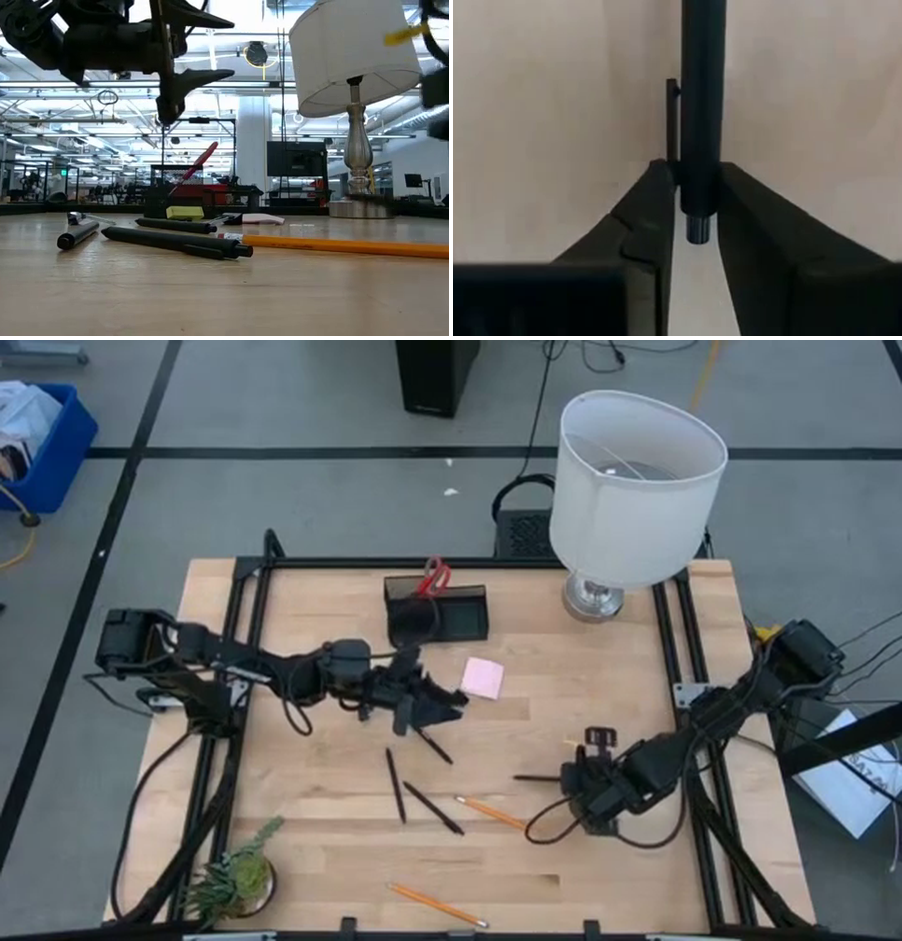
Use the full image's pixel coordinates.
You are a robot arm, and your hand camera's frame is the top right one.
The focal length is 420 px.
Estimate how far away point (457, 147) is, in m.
0.12
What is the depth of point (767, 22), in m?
0.12
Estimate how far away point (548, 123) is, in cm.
11.9
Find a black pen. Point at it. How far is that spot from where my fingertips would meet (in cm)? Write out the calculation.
Where the fingertips would meet: pixel (692, 178), depth ≈ 10.9 cm
Black pen: pixel (705, 26), depth ≈ 9.7 cm
Forward = object depth − fingertip depth = 9.7 − 10.9 = -1.2 cm
Right of the fingertips ≈ 0.2 cm
Down from the fingertips ≈ -3.7 cm
Distance = √(forward² + right² + down²) = √((-1.2)² + 0.2² + (-3.7)²) = 3.9 cm
